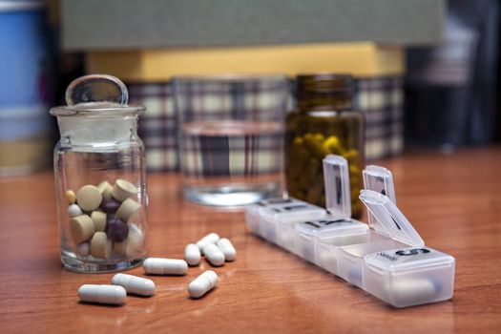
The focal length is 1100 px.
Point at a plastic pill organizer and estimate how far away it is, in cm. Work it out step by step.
Location: (360, 241)
Opposite edges: (251, 205), (453, 283)
Size in the image = sqrt((453 - 251)^2 + (283 - 205)^2) = 217 px
Actual size ≈ 10.0 cm
Depth = focal length * actual size / size in the image = 1100 * 10.0 / 217 = 50.7 cm
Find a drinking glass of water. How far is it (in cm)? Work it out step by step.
Location: (231, 137)
Opposite edges: (229, 205), (233, 75)
Size in the image = sqrt((233 - 229)^2 + (205 - 75)^2) = 130 px
Actual size ≈ 8.1 cm
Depth = focal length * actual size / size in the image = 1100 * 8.1 / 130 = 68.5 cm
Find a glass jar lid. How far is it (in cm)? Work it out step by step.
Location: (96, 97)
Opposite edges: (51, 109), (143, 107)
Size in the image = sqrt((143 - 51)^2 + (109 - 107)^2) = 92 px
Actual size ≈ 4.5 cm
Depth = focal length * actual size / size in the image = 1100 * 4.5 / 92 = 53.8 cm
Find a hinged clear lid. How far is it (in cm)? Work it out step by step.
Location: (407, 259)
Opposite edges: (364, 260), (453, 258)
Size in the image = sqrt((453 - 364)^2 + (260 - 258)^2) = 89 px
Actual size ≈ 3.8 cm
Depth = focal length * actual size / size in the image = 1100 * 3.8 / 89 = 47.0 cm
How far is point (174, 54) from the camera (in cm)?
79.1
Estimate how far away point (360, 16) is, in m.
0.762
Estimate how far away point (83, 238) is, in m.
0.524
